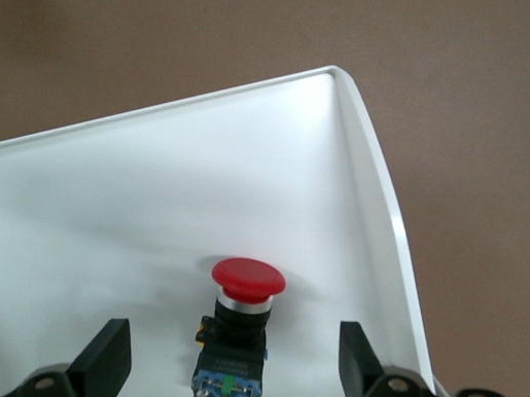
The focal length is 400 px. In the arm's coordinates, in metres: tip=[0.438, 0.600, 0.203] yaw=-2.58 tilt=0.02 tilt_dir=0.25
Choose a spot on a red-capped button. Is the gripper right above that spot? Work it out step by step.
Red-capped button: at (247, 280)
Where the gripper would land: (244, 300)
Error right in the image ~ 0.001 m
Error up in the image ~ 0.010 m
Image right, in the arm's axes = (cos(yaw), sin(yaw)) = (cos(-2.58), sin(-2.58)) = (-0.846, -0.533)
Image up, in the arm's axes = (-sin(yaw), cos(yaw)) = (0.533, -0.846)
Move = error right * image right + error up * image up = 0.001 * (-0.846, -0.533) + 0.010 * (0.533, -0.846) = (0.004, -0.009) m
Target = tip + move = (0.438, 0.600) + (0.004, -0.009) = (0.442, 0.591) m
Length of the move = sqrt(0.004**2 + (-0.009)**2) = 0.010 m
Lined up (within 0.02 m)? 0.010 < 0.02, so yes
